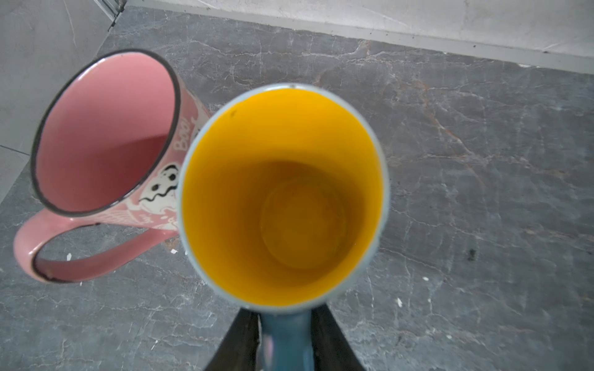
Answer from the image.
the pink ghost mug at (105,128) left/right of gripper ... left
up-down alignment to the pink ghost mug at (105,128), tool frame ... 2.3 in up
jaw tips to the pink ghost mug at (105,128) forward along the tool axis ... 3.0 in
